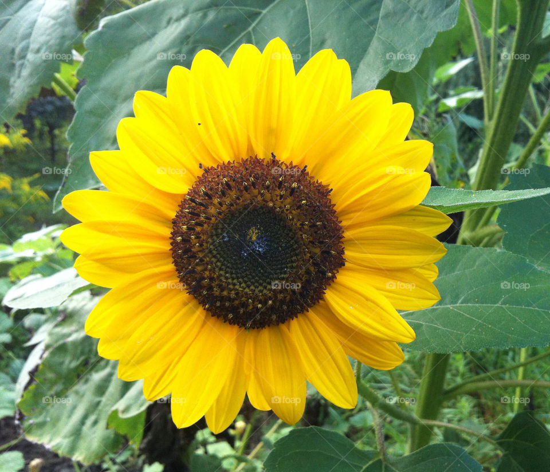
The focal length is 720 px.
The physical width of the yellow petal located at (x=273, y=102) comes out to 0.016m.
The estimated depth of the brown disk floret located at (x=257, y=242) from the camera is 0.275m.
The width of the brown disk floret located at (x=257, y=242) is 0.064m.
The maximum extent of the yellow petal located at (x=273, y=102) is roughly 0.043m.
